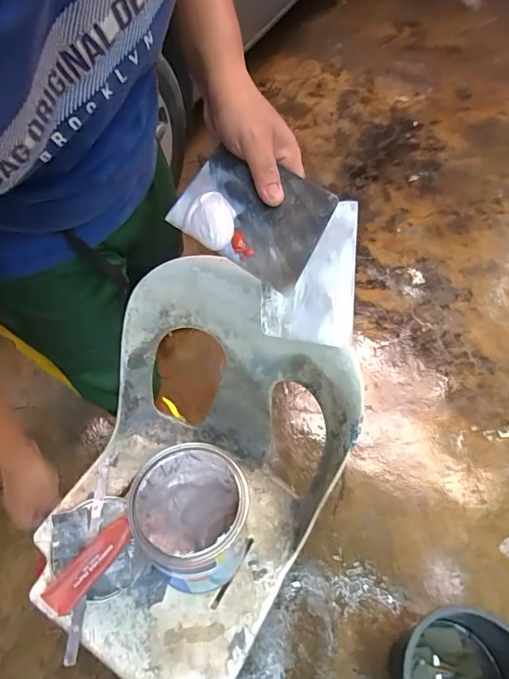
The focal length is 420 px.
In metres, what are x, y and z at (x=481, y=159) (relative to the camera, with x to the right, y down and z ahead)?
(1.036, -0.825, 1.939)

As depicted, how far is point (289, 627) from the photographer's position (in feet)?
3.307

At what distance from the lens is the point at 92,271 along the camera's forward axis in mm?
583

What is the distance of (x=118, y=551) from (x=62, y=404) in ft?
2.248

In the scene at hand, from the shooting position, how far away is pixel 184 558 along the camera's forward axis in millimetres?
535

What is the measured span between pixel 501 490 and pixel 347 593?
51.0cm

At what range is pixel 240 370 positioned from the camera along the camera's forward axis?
69.9 centimetres

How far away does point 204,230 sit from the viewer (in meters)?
0.383

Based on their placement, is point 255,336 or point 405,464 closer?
point 255,336

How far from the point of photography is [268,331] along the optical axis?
0.412 meters

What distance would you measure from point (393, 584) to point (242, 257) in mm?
1003

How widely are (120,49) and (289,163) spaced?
15.7 centimetres

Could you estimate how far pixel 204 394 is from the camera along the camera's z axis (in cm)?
136.1

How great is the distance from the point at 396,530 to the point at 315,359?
78.3 centimetres

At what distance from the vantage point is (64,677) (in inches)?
36.82

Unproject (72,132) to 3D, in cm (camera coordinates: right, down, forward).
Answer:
(-13.7, -15.6, 32.0)

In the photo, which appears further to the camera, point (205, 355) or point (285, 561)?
point (205, 355)

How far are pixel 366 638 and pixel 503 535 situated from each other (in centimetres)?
43.8

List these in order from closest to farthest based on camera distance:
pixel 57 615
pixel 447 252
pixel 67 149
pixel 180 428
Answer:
pixel 67 149
pixel 57 615
pixel 180 428
pixel 447 252

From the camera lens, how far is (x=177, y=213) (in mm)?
400

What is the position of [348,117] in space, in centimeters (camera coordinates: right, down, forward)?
(46.2, -108.9, 207.7)

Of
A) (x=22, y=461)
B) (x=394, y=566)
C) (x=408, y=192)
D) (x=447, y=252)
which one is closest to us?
(x=22, y=461)
